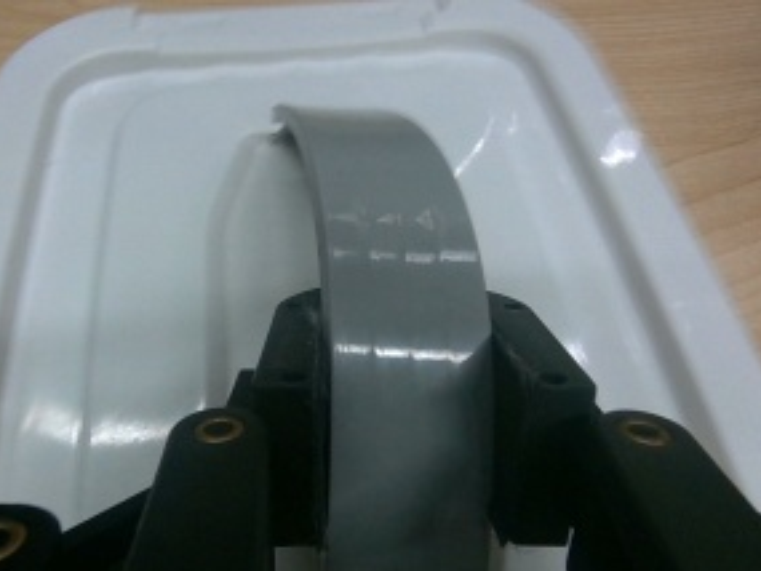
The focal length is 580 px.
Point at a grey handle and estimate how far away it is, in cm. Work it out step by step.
Pixel: (399, 348)
Edges: (329, 376), (486, 362)
Apparent size = √((486 - 329)² + (376 - 362)²) = 158 px
Actual size ≈ 2.3 cm
Depth = focal length · actual size / apparent size = 580 · 2.3 / 158 = 8.4 cm
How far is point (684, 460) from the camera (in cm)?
6.7
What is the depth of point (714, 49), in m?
0.183
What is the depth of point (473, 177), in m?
0.158
